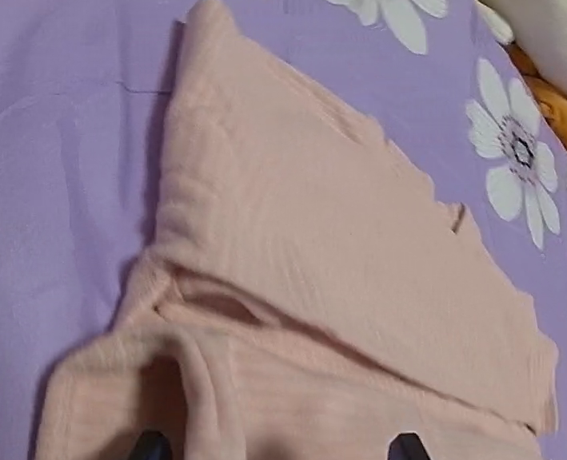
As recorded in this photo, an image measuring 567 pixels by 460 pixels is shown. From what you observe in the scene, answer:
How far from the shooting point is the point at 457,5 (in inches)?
21.55

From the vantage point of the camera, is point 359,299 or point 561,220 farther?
point 561,220

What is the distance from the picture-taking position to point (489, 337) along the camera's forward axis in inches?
12.30

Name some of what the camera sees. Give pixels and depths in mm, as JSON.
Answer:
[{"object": "small pink ribbed garment", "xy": [325, 278], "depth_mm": 201}]

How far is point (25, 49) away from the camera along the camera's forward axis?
16.2 cm

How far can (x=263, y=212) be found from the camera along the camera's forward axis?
188mm

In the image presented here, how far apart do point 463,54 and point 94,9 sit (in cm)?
45.7

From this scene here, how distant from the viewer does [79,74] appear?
0.176 m

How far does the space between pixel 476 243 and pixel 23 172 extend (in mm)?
337

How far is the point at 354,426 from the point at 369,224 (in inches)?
4.81

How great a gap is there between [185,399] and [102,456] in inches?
1.15

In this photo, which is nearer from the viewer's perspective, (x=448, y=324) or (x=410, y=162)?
(x=448, y=324)

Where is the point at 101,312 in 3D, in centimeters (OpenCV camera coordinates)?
(-5.5, 2.3, 13.9)

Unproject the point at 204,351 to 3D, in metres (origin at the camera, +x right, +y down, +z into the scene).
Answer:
(-0.022, 0.033, 0.131)

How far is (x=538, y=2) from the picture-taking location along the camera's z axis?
605mm

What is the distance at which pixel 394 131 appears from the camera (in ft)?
1.213

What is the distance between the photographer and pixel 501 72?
1.945 ft

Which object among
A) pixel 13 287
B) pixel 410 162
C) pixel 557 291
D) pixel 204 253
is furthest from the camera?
pixel 557 291
